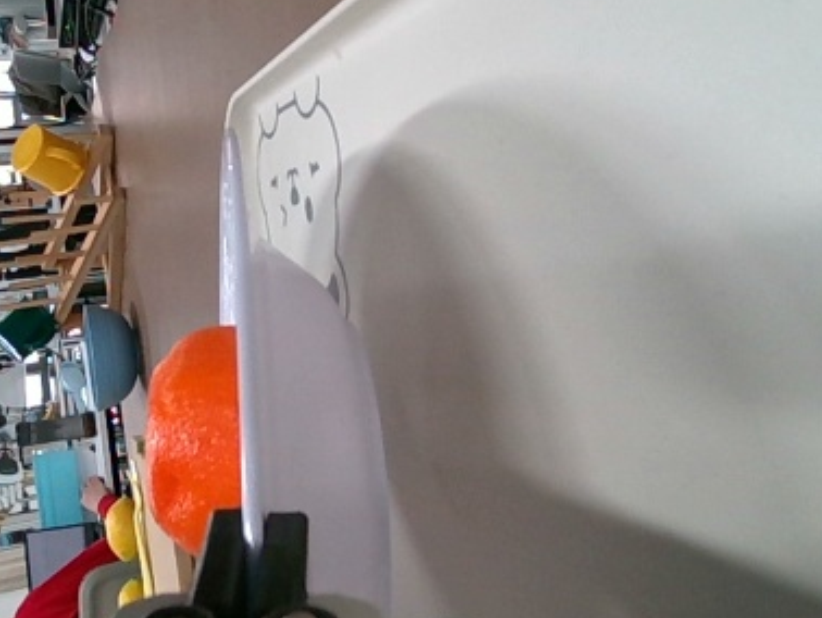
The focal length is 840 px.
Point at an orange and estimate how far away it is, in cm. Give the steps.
Position in the image: (192, 394)
Opposite edges: (193, 331), (193, 553)
Size in the image = 553 − 331 = 222 px
Physical size ≈ 6.5 cm
Distance from the camera = focal length × physical size / size in the image = 840 × 6.5 / 222 = 24.6 cm
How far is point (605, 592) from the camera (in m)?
0.18
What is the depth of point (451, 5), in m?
0.22
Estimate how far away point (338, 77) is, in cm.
30.0
